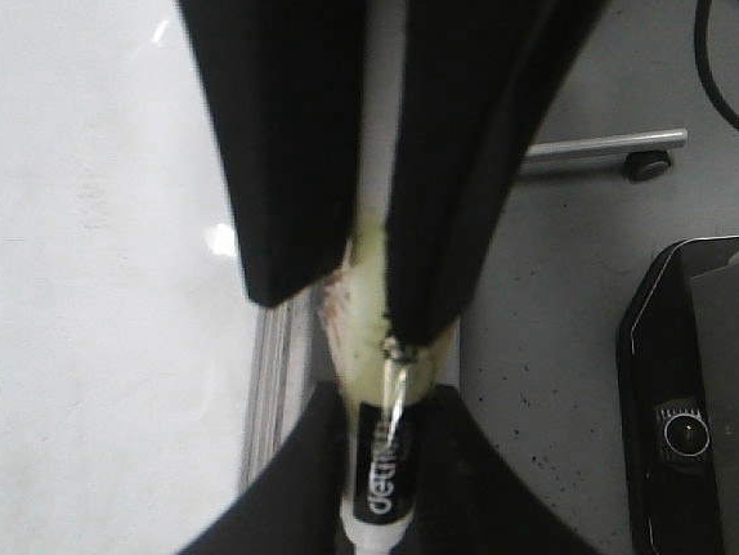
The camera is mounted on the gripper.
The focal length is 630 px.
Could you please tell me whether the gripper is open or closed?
The gripper is closed around a pen-like object.

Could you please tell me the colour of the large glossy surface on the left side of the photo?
White.

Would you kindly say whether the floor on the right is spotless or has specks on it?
The floor has small dark specks scattered on it.

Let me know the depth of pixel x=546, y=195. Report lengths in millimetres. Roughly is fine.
1044 millimetres

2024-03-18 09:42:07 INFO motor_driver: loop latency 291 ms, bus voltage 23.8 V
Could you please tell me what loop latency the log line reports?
The log line reports a loop latency of 291 ms.

